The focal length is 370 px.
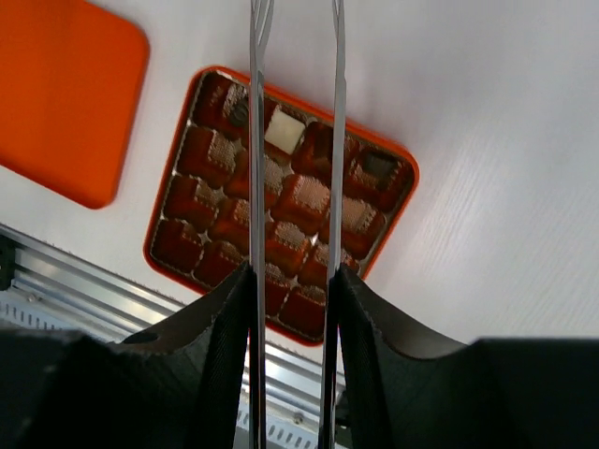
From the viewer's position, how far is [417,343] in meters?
0.069

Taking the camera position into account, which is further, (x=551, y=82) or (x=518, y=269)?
(x=518, y=269)

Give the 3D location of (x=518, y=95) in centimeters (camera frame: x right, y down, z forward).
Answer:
(16.7, -9.8, 27.7)

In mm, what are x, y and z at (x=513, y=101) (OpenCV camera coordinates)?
(163, -94, 279)

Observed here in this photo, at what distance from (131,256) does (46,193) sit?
0.378ft

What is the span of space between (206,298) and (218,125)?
22.4 centimetres

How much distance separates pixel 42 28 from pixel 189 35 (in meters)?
0.146

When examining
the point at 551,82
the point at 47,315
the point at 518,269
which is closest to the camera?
the point at 551,82

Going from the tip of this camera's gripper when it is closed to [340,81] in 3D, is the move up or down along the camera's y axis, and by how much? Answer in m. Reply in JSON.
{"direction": "up", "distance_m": 0.133}

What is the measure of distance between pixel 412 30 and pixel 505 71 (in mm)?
77

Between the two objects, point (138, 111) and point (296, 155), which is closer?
point (296, 155)

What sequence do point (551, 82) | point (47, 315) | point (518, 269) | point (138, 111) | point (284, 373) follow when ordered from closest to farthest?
1. point (551, 82)
2. point (518, 269)
3. point (138, 111)
4. point (284, 373)
5. point (47, 315)

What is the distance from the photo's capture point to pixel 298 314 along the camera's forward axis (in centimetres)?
33.1

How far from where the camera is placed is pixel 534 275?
1.038 ft

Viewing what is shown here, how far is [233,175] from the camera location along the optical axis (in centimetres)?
31.8

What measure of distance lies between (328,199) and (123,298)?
268 mm

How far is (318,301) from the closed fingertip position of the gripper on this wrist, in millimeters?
194

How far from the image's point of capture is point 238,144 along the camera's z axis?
12.12 inches

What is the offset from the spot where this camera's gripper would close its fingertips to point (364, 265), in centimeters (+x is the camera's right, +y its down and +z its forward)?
(5.2, 1.4, 13.7)

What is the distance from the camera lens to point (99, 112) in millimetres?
351

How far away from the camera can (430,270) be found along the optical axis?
33.4cm

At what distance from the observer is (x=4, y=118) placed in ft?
1.224

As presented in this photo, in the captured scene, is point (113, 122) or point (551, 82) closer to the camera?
point (551, 82)

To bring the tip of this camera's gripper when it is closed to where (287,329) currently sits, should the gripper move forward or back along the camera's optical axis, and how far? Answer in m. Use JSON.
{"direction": "forward", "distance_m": 0.172}

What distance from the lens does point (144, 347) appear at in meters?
0.065

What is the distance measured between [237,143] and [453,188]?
0.186 m

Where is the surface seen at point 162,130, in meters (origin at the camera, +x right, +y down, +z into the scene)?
(-0.131, -0.089, 0.345)
